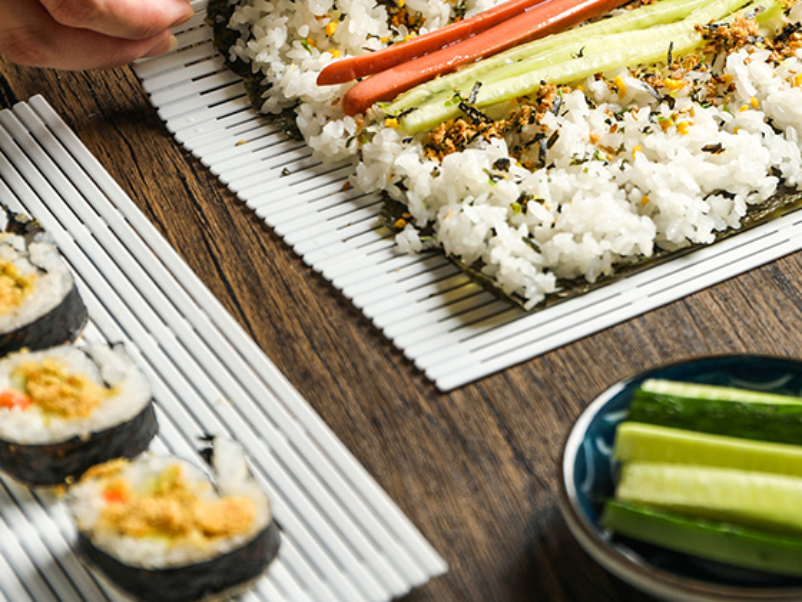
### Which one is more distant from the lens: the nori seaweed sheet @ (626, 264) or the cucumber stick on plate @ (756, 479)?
nori seaweed sheet

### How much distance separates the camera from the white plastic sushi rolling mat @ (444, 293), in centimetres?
66.3

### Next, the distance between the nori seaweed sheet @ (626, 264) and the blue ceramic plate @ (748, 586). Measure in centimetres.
15.2

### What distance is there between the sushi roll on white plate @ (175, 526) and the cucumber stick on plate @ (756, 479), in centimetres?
17.1

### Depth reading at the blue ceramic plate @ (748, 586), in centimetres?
54.4

